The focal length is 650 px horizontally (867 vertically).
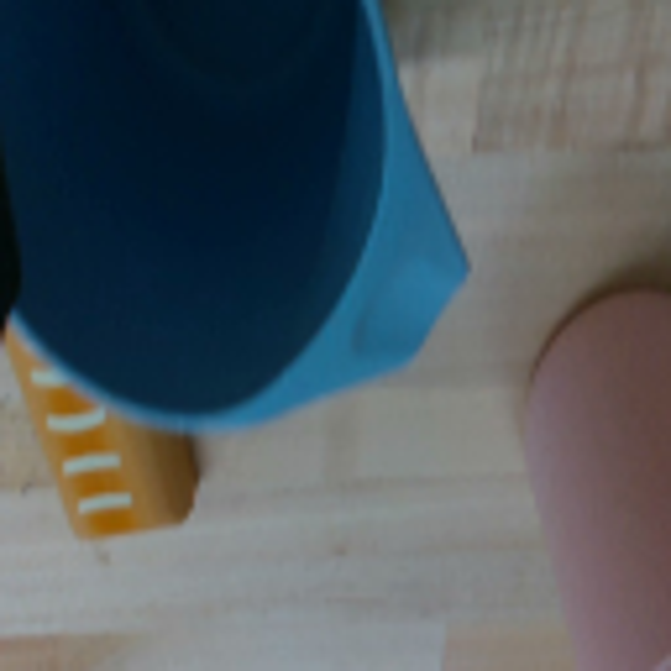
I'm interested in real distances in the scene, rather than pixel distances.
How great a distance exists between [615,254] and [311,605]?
0.565 ft

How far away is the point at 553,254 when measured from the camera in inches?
8.82

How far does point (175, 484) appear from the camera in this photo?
0.789 feet

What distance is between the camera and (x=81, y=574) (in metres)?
0.28

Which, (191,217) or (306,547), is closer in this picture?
(191,217)

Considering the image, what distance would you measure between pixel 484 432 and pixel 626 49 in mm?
114

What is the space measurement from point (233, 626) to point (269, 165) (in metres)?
0.19

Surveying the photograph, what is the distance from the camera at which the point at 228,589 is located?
0.956 feet

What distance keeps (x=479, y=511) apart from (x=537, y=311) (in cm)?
7.5

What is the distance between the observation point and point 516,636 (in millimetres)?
309

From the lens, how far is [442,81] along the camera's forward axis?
19.9 cm

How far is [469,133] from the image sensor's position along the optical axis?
206 millimetres

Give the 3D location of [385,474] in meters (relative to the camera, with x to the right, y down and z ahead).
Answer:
(0.020, 0.043, 0.264)

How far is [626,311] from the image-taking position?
0.714ft

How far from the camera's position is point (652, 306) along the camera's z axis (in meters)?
0.22

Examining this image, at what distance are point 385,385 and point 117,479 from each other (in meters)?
0.10

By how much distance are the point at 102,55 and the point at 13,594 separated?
0.670 feet

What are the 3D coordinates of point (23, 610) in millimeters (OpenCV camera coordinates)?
(-141, 93, 294)

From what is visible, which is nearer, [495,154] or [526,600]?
[495,154]

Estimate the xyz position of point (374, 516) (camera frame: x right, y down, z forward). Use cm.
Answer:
(1.6, 5.8, 27.4)
